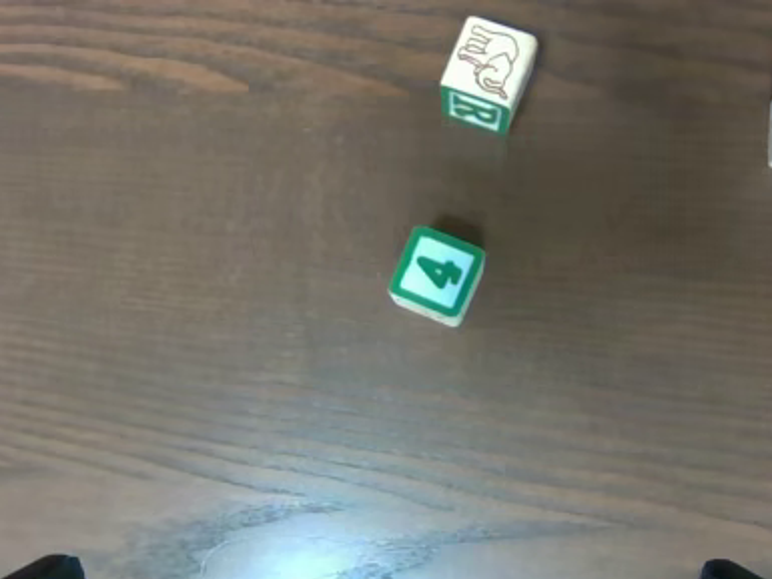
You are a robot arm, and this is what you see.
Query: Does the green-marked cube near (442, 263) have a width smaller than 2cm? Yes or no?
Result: no
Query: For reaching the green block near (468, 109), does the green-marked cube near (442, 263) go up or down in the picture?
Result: up
